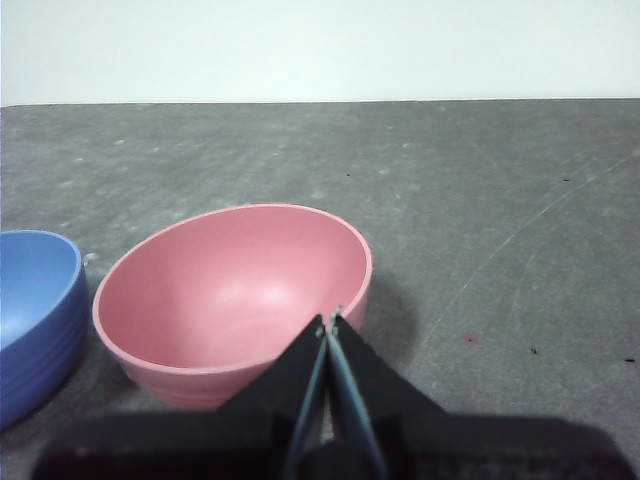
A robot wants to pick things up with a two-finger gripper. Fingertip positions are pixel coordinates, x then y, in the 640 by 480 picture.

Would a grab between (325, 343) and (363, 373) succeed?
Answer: Yes

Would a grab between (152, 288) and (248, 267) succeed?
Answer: No

